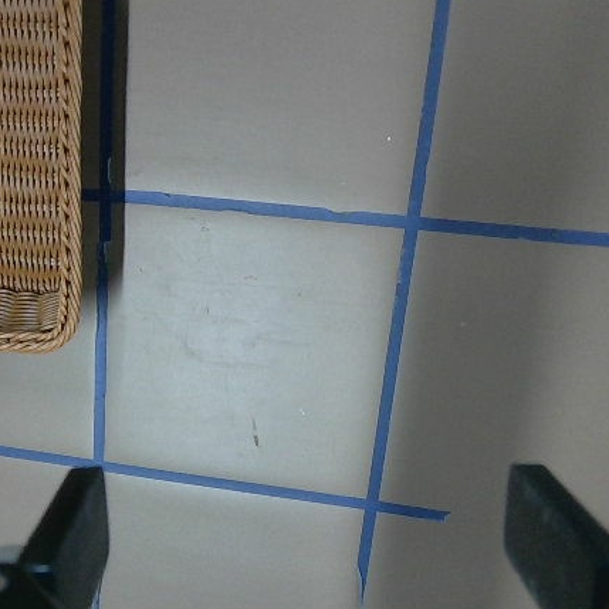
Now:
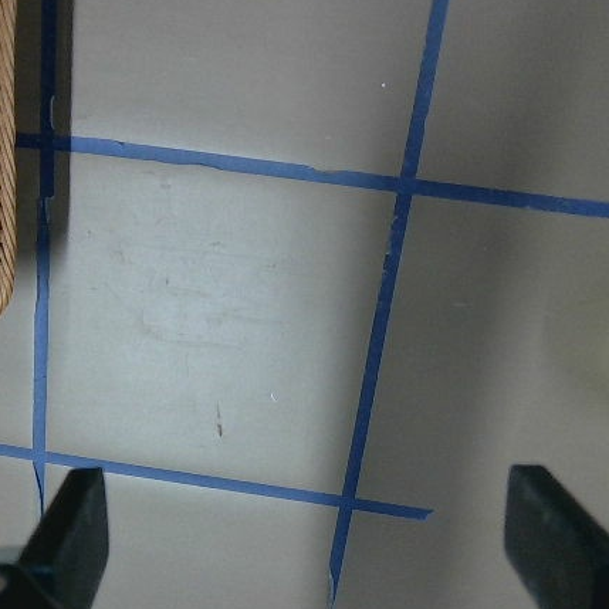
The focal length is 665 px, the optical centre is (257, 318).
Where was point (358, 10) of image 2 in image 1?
[364, 77]
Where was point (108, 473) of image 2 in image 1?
[157, 480]
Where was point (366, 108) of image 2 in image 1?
[375, 158]
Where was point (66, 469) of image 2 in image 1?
[122, 477]
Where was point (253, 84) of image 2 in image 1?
[277, 141]
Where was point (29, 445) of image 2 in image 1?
[90, 456]
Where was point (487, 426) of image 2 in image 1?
[496, 434]
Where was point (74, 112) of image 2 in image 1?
[128, 170]
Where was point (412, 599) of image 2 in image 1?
[435, 597]
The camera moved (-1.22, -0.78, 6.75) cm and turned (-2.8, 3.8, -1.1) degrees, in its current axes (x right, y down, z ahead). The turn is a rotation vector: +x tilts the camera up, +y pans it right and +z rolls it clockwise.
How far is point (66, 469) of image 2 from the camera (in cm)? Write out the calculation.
Match in image 1: (122, 477)
Lens distortion: small
Without the rotation = (122, 477) rotated by (2.8, -3.8, 1.1) degrees = (74, 442)
Shift in y = 442 - 469 = -27 px
Pixels from centre = 442 - 318 = 124 px
Depth = (focal length * move down - pixels from centre * move ahead) / shift = (665 * (-0.78) - 124 * 6.75) / (-27) = (-518.7 - 837) / (-27) = -1355.7 / (-27) = 50.2 cm
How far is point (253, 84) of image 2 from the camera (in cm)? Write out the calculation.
Match in image 1: (277, 141)
Lens distortion: small
Without the rotation = (277, 141) rotated by (2.8, -3.8, 1.1) degrees = (237, 106)
Shift in y = 106 - 84 = 22 px
Pixels from centre = 106 - 318 = -212 px
Depth = (focal length * move down - pixels from centre * move ahead) / shift = (665 * (-0.78) - (-212) * 6.75) / 22 = (-518.7 - (-1431)) / 22 = 912.3 / 22 = 41.5 cm
